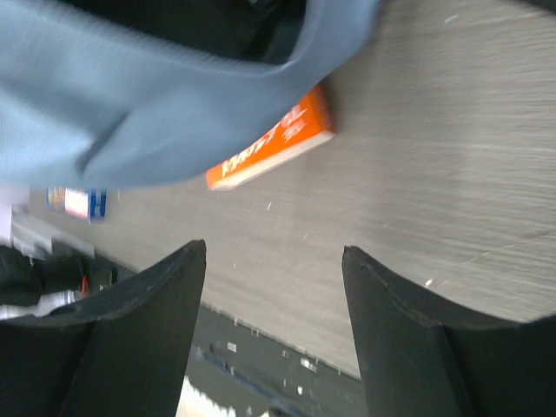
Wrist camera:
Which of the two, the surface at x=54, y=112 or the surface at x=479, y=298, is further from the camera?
The surface at x=479, y=298.
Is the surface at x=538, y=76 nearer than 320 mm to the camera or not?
Yes.
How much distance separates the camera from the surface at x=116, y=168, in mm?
About 152 mm.
